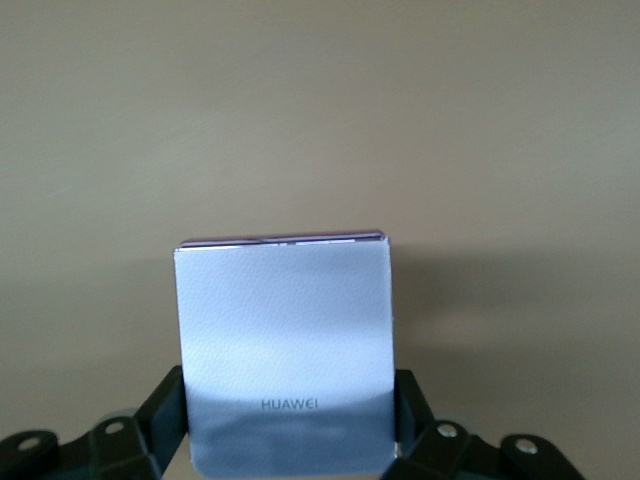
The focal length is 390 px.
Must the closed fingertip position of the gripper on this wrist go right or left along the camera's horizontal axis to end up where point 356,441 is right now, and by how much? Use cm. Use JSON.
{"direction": "right", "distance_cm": 2.3}

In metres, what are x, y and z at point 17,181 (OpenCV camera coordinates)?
(-0.164, -0.032, 0.206)

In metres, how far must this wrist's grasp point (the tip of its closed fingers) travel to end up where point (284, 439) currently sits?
0.030

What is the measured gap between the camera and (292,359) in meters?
0.134

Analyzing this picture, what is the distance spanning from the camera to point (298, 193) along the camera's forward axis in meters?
0.206

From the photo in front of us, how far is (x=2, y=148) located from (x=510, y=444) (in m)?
0.265

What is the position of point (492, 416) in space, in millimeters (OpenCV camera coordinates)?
(94, 97, 213)

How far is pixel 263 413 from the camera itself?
135 mm

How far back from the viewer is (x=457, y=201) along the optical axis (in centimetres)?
20.7

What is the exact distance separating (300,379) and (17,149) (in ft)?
0.647

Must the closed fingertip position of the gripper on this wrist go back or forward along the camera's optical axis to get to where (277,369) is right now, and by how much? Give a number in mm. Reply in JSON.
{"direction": "back", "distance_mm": 30}

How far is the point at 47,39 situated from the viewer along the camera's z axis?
0.665 ft

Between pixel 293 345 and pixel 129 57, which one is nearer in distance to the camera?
pixel 293 345

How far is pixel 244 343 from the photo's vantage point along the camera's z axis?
0.439ft

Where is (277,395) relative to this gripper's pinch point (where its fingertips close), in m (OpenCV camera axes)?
(-0.005, -0.006, -0.029)

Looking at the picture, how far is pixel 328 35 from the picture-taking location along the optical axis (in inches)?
7.95

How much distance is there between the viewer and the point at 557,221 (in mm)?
207

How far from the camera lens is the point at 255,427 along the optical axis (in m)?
0.135

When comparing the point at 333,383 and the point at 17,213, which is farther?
the point at 17,213

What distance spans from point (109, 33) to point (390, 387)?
221 mm

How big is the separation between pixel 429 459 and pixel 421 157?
15.0cm

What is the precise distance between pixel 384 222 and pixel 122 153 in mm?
145

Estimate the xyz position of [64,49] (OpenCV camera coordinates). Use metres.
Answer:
(-0.137, -0.102, 0.203)

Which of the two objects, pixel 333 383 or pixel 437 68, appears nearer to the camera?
pixel 333 383

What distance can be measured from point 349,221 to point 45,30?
0.621 feet
